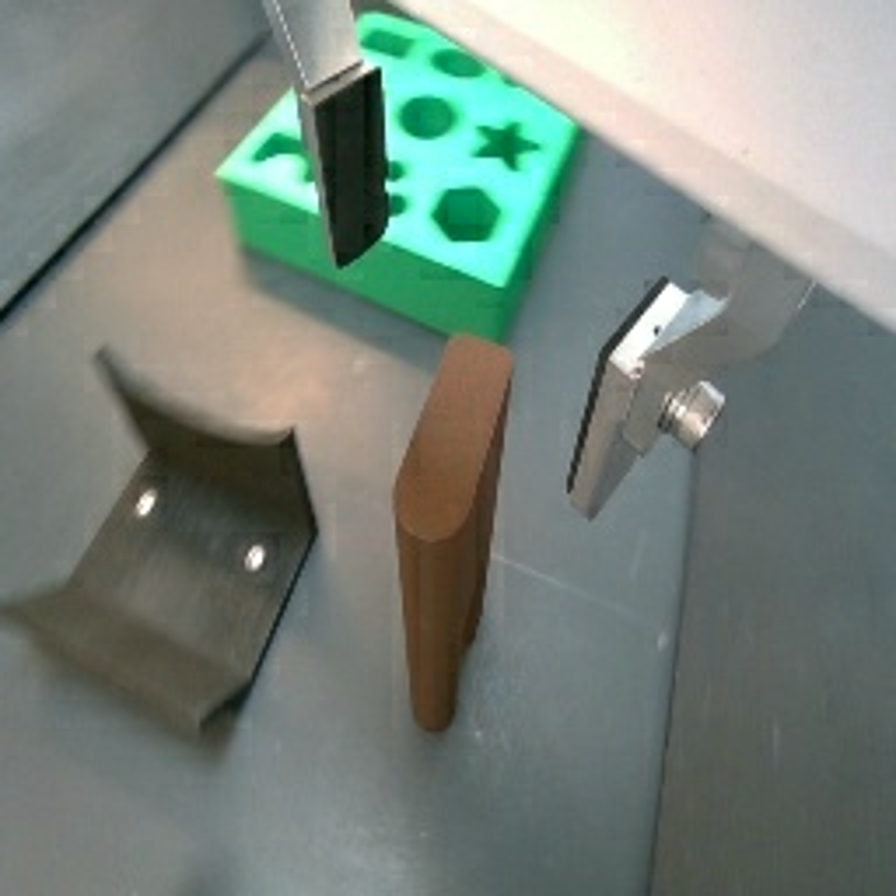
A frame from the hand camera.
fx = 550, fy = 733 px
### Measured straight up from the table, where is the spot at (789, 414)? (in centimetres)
4.8 cm

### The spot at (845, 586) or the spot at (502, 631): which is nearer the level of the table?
The spot at (502, 631)

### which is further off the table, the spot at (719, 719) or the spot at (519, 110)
The spot at (519, 110)

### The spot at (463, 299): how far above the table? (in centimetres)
3.2 cm

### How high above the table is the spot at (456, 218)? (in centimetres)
3.0 cm

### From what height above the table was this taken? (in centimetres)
28.6 cm

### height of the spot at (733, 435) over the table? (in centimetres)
2.4 cm

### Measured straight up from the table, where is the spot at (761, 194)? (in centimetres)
24.6 cm

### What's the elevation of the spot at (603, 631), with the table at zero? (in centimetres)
0.0 cm

